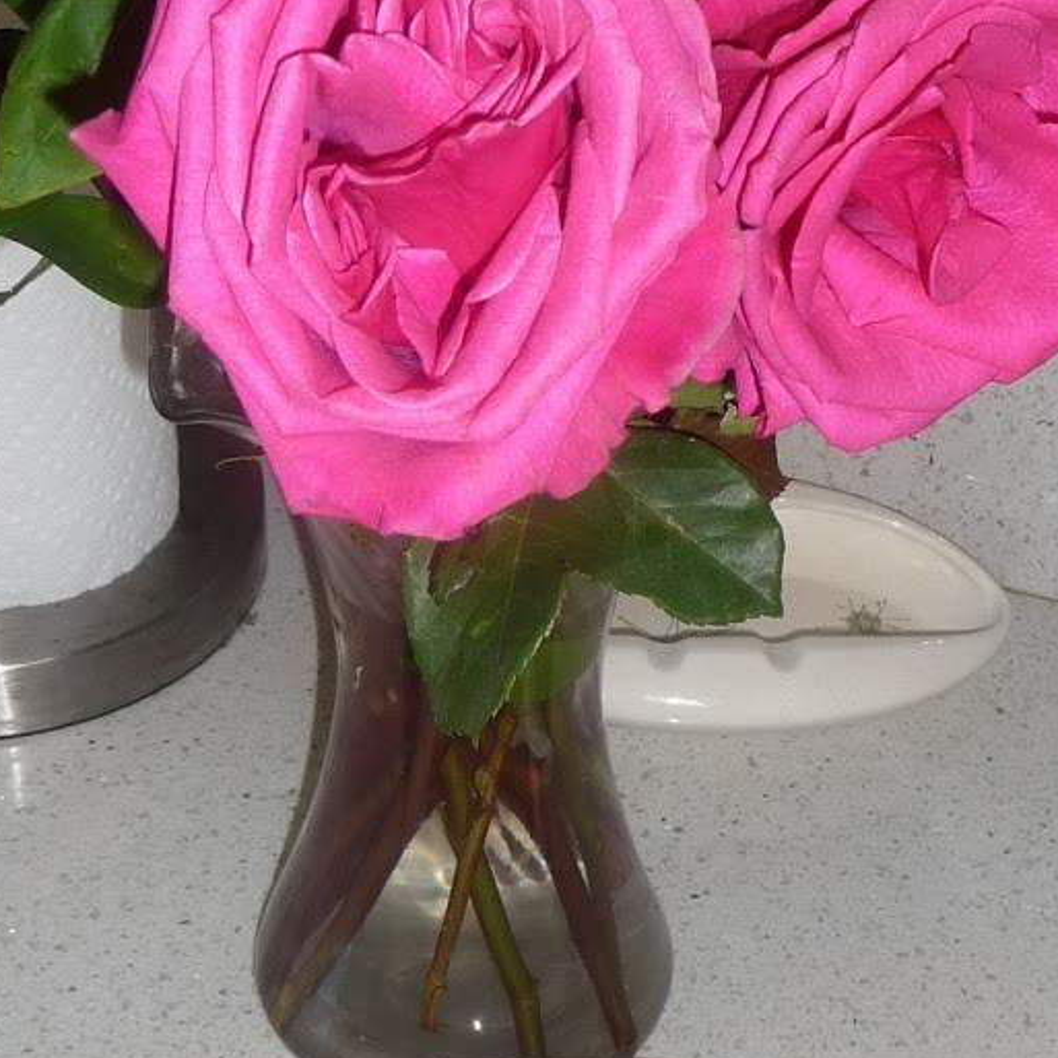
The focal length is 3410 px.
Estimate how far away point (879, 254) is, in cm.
55.1
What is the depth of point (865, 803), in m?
0.95
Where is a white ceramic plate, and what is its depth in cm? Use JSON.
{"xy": [821, 632], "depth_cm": 99.2}
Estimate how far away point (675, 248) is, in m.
0.54
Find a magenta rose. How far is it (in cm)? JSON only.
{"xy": [432, 161], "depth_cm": 52.3}
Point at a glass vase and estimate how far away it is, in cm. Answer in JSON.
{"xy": [458, 858], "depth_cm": 74.9}
